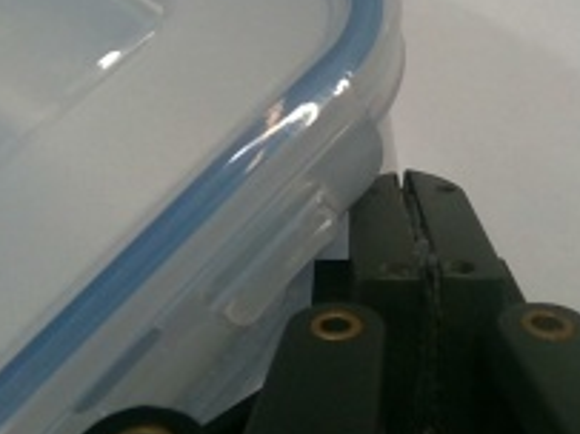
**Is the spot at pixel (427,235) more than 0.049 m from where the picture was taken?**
yes

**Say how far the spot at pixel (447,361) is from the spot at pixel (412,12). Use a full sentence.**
The real-world distance between the spot at pixel (447,361) and the spot at pixel (412,12) is approximately 0.111 m.

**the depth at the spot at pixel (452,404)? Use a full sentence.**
Seen from the camera, the spot at pixel (452,404) lies at a depth of 0.080 m.

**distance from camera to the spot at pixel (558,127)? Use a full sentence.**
The spot at pixel (558,127) appears at a camera distance of 0.138 m.

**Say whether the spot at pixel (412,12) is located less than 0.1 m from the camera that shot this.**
no

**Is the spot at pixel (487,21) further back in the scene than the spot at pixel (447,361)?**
yes

